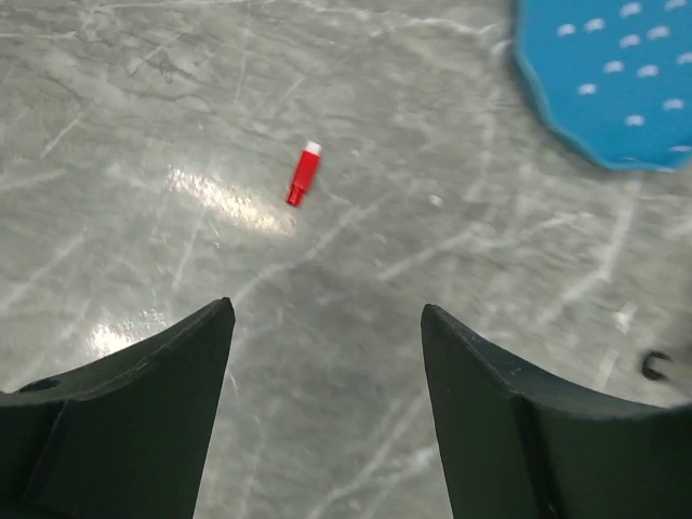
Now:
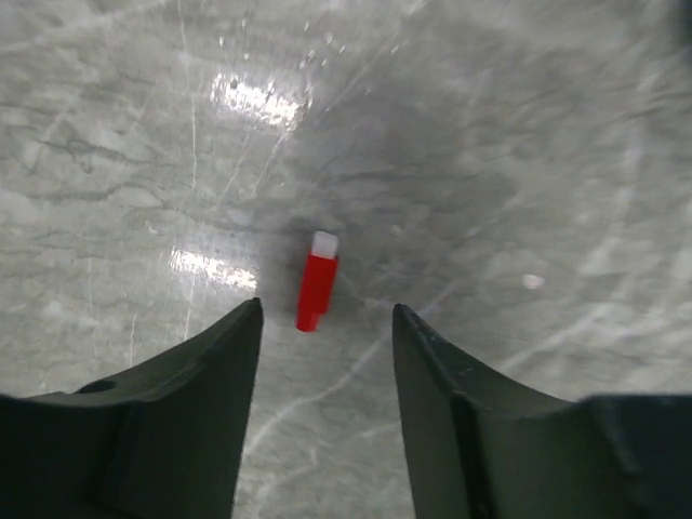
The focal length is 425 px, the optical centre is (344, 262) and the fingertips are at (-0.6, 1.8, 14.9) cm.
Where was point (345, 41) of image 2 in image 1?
[337, 42]
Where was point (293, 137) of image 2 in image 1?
[300, 87]
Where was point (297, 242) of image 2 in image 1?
[293, 150]
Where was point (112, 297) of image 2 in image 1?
[160, 167]
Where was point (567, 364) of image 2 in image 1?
[457, 263]
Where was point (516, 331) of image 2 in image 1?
[426, 233]
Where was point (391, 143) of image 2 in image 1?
[357, 101]
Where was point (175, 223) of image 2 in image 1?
[217, 124]
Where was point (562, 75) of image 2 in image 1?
[451, 83]
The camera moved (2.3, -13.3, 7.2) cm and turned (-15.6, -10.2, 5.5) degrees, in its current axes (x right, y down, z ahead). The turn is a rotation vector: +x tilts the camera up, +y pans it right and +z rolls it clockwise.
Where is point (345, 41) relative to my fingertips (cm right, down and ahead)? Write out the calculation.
Same point in image 1: (337, 42)
Lens distortion: small
Without the rotation = (337, 42) rotated by (15.6, 10.2, -5.5) degrees = (388, -139)
Parallax in y = -139 − 41 = -180 px
Pixels from centre = -139 − 262 = -401 px
Depth = (focal length × move down − pixels from centre × move ahead) ÷ parallax = (425 × (-13.3) − (-401) × 7.2) ÷ (-180) = (-5652.5 − (-2887.2)) ÷ (-180) = -2765.3 ÷ (-180) = 15.4 cm
Right of the camera = (x − centre x) × depth ÷ focal length = (345 − 344) × 15.4 ÷ 425 = 0.0 cm
Down from the camera = (y − centre y) × depth ÷ focal length = (41 − 262) × 15.4 ÷ 425 = -8.0 cm
From the fingertips = (right, down, depth) − fingertips = (0.0, -8.0, 15.4) − (-0.6, 1.8, 14.9) = (0.6, -9.8, 0.5) cm
Would the fingertips close on that exact spot? no
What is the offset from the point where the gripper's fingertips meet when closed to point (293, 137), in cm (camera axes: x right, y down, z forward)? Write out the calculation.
Same point in image 1: (300, 87)
Lens distortion: small
Without the rotation = (300, 87) rotated by (15.6, 10.2, -5.5) degrees = (350, -65)
Parallax in y = -65 − 137 = -202 px
Pixels from centre = -65 − 262 = -327 px
Depth = (focal length × move down − pixels from centre × move ahead) ÷ parallax = (425 × (-13.3) − (-327) × 7.2) ÷ (-202) = (-5652.5 − (-2354.4)) ÷ (-202) = -3298.1 ÷ (-202) = 16.3 cm
Right of the camera = (x − centre x) × depth ÷ focal length = (293 − 344) × 16.3 ÷ 425 = -2.0 cm
Down from the camera = (y − centre y) × depth ÷ focal length = (137 − 262) × 16.3 ÷ 425 = -4.8 cm
From the fingertips = (right, down, depth) − fingertips = (-2.0, -4.8, 16.3) − (-0.6, 1.8, 14.9) = (-1.4, -6.6, 1.4) cm
Would the fingertips close on that exact spot? no
